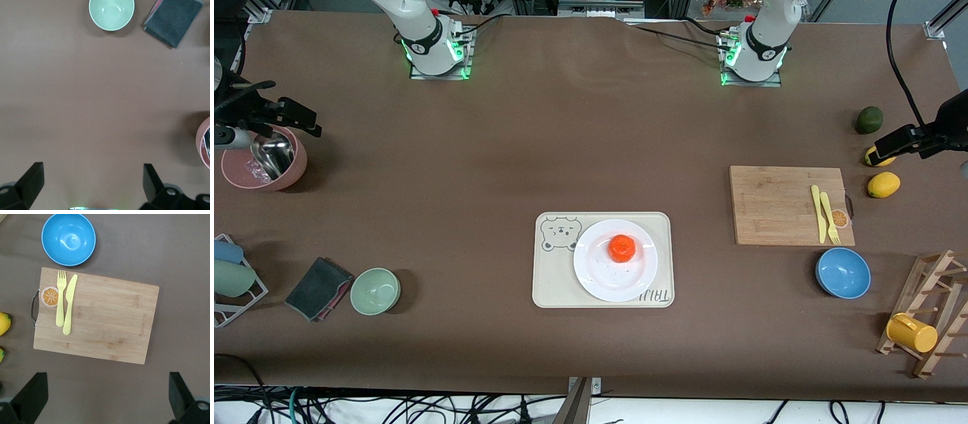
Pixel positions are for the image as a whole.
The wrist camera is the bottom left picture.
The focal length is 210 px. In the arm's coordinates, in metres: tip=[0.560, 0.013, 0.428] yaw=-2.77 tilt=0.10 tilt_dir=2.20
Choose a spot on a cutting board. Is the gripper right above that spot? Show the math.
Cutting board: pixel (103, 320)
Going straight down, the gripper lands at: (114, 293)
Error right in the image ≈ -0.032 m
Error up in the image ≈ -0.079 m
Image right, in the arm's axes = (cos(yaw), sin(yaw)) = (cos(-2.77), sin(-2.77)) = (-0.932, -0.363)
Image up, in the arm's axes = (-sin(yaw), cos(yaw)) = (0.363, -0.932)
Move = error right × image right + error up × image up = -0.032 × (-0.932, -0.363) + (-0.079) × (0.363, -0.932) = (0.001, 0.085) m
New position = tip + move = (0.560, 0.013) + (0.001, 0.085) = (0.561, 0.098) m
Distance to move = √(0.001² + 0.085²) = 0.085 m
Lined up (within 0.02 m)? 0.085 ≥ 0.02, so no
